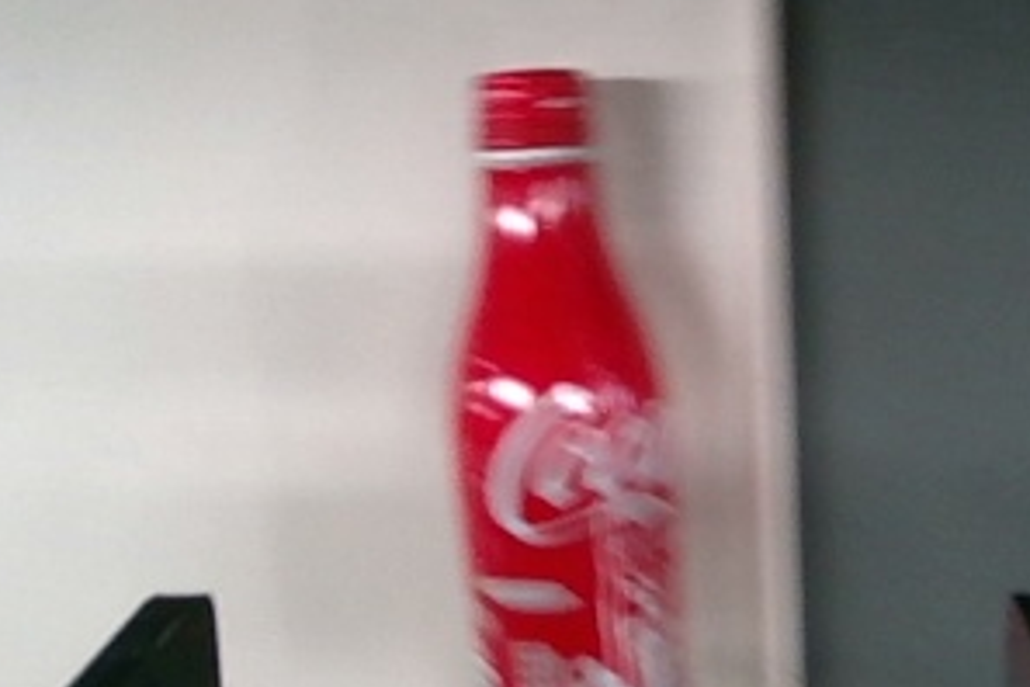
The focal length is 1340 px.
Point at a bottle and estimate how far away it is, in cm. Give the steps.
Location: (563, 438)
Edges: (458, 483), (672, 464)
Span in the image = sqrt((672 - 458)**2 + (483 - 464)**2) = 215 px
Physical span ~ 5.3 cm
Depth = focal length * physical span / span in the image = 1340 * 5.3 / 215 = 33.0 cm
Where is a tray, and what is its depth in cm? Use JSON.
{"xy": [8, 369], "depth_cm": 39.1}
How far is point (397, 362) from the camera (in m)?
0.37
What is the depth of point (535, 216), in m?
0.32
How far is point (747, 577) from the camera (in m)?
0.35
